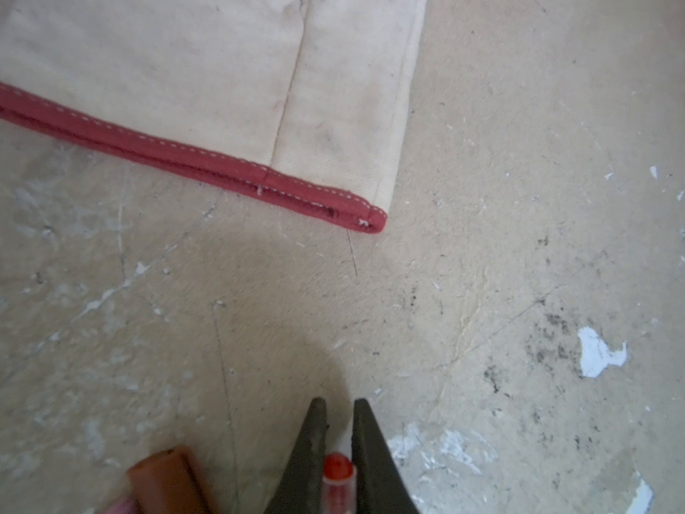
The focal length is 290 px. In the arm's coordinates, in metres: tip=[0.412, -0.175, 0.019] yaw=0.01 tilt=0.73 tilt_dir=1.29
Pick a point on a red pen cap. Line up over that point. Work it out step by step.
Red pen cap: pixel (339, 471)
Spot straight below the gripper: (335, 413)
Gap right in the picture ~ -0.003 m
Gap up in the picture ~ -0.010 m
Picture right, in the arm's axes = (cos(yaw), sin(yaw)) = (cos(0.01), sin(0.01)) = (1.000, 0.010)
Picture up, in the arm's axes = (-sin(yaw), cos(yaw)) = (-0.010, 1.000)
Move = gap right * picture right + gap up * picture up = -0.003 * (1.000, 0.010) + (-0.010) * (-0.010, 1.000) = (-0.003, -0.010) m
New position = tip + move = (0.412, -0.175) + (-0.003, -0.010) = (0.409, -0.185) m
Length of the move = sqrt((-0.003)**2 + (-0.010)**2) = 0.010 m
Lined up already (within 0.02 m)? 0.010 < 0.02, so yes
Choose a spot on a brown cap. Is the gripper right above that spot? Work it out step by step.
Brown cap: pixel (170, 481)
Spot straight below the gripper: (335, 413)
Gap right in the picture ~ -0.048 m
Gap up in the picture ~ -0.011 m
Picture right, in the arm's axes = (cos(yaw), sin(yaw)) = (cos(0.01), sin(0.01)) = (1.000, 0.010)
Picture up, in the arm's axes = (-sin(yaw), cos(yaw)) = (-0.010, 1.000)
Move = gap right * picture right + gap up * picture up = -0.048 * (1.000, 0.010) + (-0.011) * (-0.010, 1.000) = (-0.048, -0.011) m
New position = tip + move = (0.412, -0.175) + (-0.048, -0.011) = (0.364, -0.186) m
Length of the move = sqrt((-0.048)**2 + (-0.011)**2) = 0.049 m
Lined up (within 0.02 m)? 0.049 >= 0.02, so no
